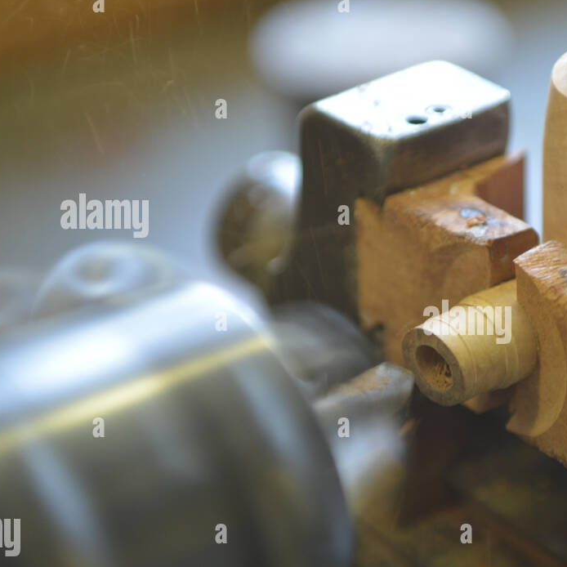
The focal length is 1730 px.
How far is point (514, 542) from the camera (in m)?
0.368
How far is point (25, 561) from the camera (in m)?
0.295
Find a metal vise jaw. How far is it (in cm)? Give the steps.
Pixel: (381, 161)
Edges: (275, 297), (466, 70)
Apparent span = √((466 - 275)² + (297 - 70)²) = 297 px
Physical span ≈ 6.3 cm
Depth = focal length × physical span / apparent span = 1730 × 6.3 / 297 = 36.7 cm
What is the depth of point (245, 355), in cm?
32.8
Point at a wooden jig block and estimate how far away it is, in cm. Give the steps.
Pixel: (439, 245)
Edges: (360, 313), (521, 175)
Apparent span = √((521 - 360)² + (313 - 175)²) = 212 px
Physical span ≈ 4.4 cm
Depth = focal length × physical span / apparent span = 1730 × 4.4 / 212 = 35.9 cm
